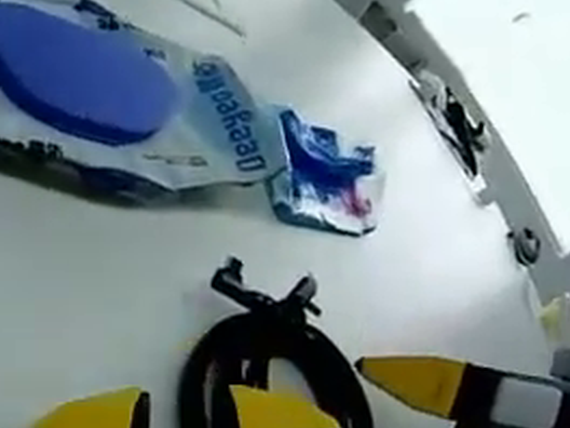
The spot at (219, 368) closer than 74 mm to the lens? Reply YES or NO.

NO.

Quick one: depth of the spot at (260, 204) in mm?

264

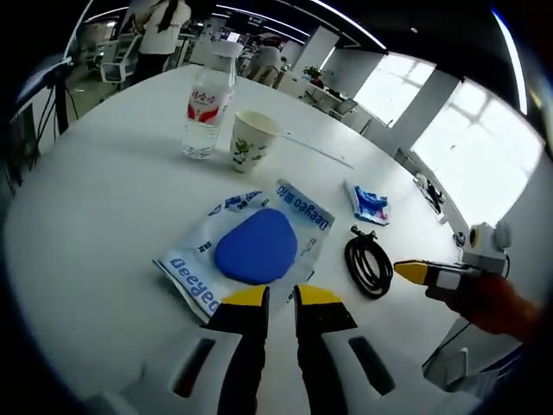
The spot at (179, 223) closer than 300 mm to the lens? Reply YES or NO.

YES.

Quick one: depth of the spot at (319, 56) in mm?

4096

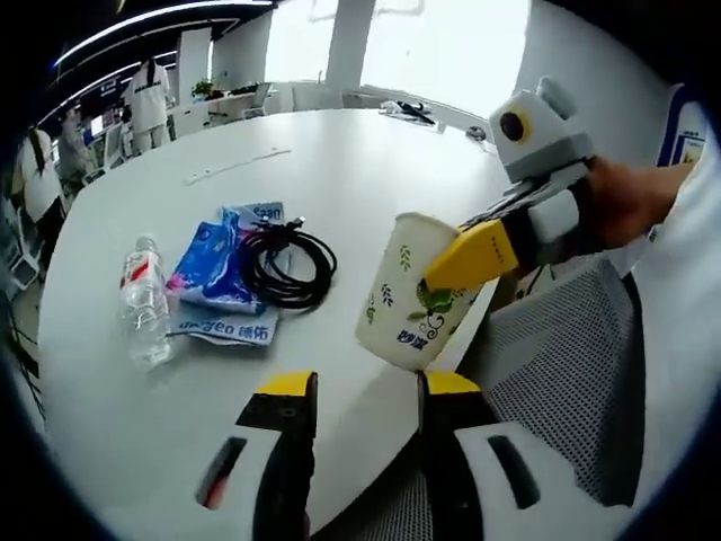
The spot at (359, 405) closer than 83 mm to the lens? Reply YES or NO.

NO.

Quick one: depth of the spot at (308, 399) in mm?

85

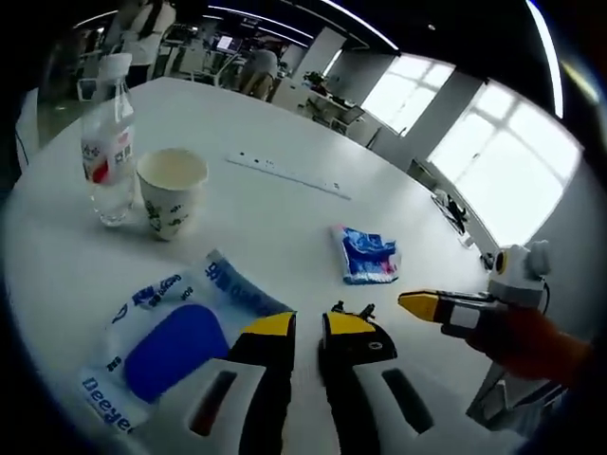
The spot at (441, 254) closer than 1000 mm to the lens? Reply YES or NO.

YES.

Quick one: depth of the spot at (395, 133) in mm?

2932

